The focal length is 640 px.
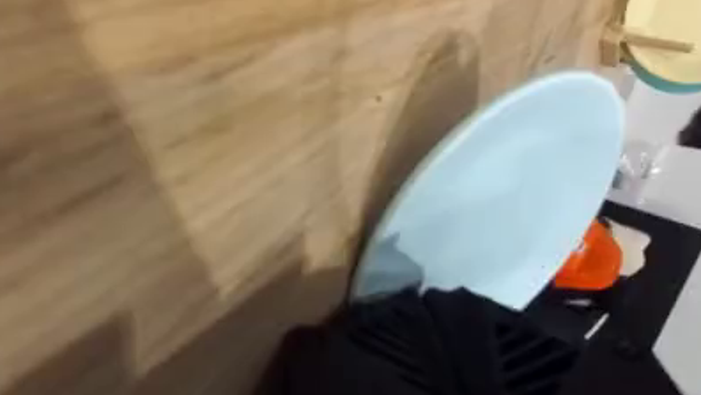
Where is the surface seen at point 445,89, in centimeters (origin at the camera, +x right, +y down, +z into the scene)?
(2.9, -3.3, 20.9)

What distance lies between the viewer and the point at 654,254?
2.231 m

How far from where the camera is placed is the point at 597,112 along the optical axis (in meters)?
0.208

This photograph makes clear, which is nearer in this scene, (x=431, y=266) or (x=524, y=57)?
(x=431, y=266)

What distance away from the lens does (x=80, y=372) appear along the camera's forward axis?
84 mm

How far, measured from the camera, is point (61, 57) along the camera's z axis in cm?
6.6

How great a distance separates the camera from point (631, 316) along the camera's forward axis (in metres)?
2.163

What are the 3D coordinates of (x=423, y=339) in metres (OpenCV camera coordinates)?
(0.019, 0.037, 0.170)

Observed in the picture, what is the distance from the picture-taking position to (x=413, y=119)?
18.9cm

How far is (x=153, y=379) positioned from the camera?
0.102 metres

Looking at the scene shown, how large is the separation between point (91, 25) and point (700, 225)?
261.3 cm

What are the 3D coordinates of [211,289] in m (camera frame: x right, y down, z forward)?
(-0.025, 0.016, 0.111)

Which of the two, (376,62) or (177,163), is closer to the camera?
(177,163)

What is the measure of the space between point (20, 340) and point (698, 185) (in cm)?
259.3

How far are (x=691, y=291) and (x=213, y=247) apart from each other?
2.664m

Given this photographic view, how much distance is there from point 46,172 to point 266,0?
4.6 centimetres

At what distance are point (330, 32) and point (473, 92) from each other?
0.133m

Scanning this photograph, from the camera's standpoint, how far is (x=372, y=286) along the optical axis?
17.5cm

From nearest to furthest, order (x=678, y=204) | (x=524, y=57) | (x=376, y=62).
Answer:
(x=376, y=62), (x=524, y=57), (x=678, y=204)

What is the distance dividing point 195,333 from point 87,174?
46mm

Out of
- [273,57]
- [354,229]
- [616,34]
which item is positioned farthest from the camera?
[616,34]

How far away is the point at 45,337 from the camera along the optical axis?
76 mm

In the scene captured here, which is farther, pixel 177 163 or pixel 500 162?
pixel 500 162
